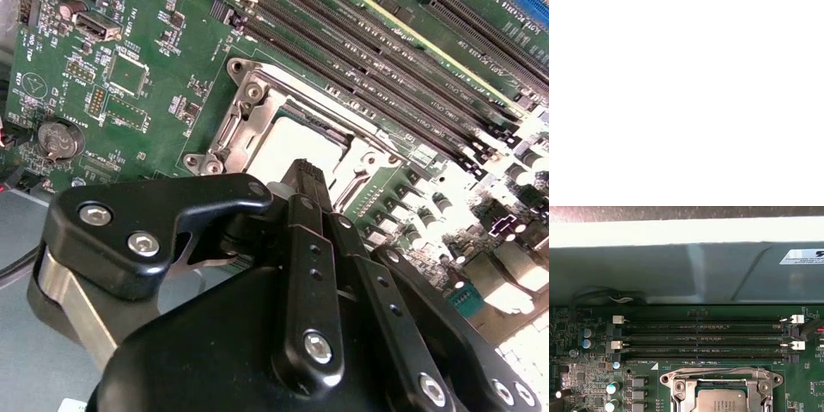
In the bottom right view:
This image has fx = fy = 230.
Depth comparison of the spot at (702, 259) and the cpu cover seen at (719, 384): the farther is the cpu cover seen at (719, 384).
From the lens, the spot at (621, 405) is about 19.0 cm away.
The estimated depth of the spot at (673, 383) from the camera is 18.2 cm.
The spot at (551, 369) lies at roughly 20.0 cm from the camera.
The range from the camera to the spot at (594, 324) is 20.3 cm.
The distance between the lens and the spot at (699, 401) is 17.8 cm.
The estimated depth of the spot at (556, 378) from the camera is 19.9 cm.
